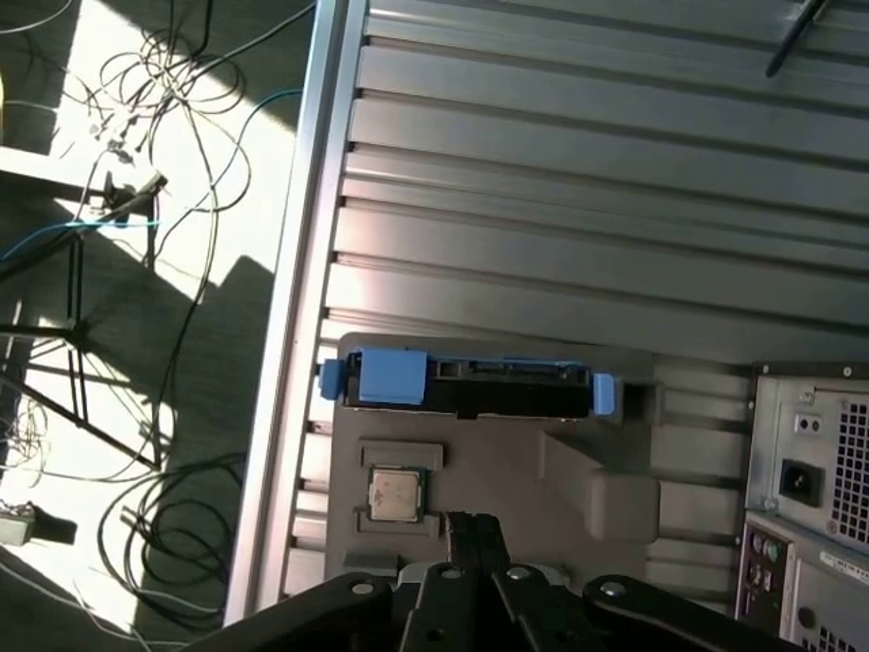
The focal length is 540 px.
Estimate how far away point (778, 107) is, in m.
0.388
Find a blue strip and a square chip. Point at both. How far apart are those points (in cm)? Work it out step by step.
Blue strip: pixel (394, 372), depth ≈ 21.5 cm
Square chip: pixel (394, 488), depth ≈ 35.0 cm
Difference in the image plane ≈ 8.6 cm
Depth difference = 35.0 − 21.5 = 13.5 cm
Straight-line distance = √(difference in the image plane² + depth difference²) = √(8.6² + 13.5²) = 16.0 cm
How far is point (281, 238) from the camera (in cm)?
37.7
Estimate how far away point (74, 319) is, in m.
1.182
